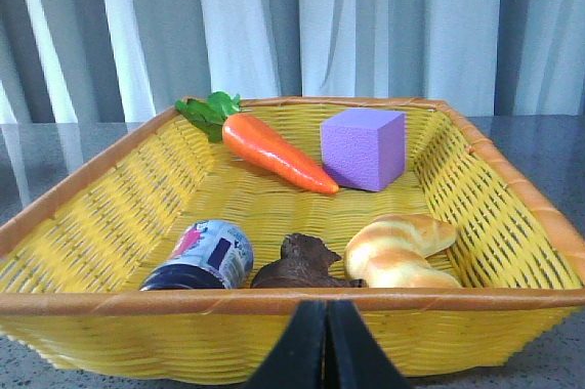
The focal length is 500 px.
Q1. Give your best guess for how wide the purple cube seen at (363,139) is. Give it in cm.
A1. 8.0 cm, roughly.

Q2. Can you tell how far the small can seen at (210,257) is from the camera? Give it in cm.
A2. It's 27.3 cm away.

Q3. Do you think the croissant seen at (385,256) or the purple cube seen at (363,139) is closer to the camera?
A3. The nearer one is the croissant.

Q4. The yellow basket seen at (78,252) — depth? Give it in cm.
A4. The depth is 29.3 cm.

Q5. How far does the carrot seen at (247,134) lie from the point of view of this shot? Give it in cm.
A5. 48.0 cm or so.

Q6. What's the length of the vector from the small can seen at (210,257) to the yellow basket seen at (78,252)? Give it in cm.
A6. 8.3 cm or so.

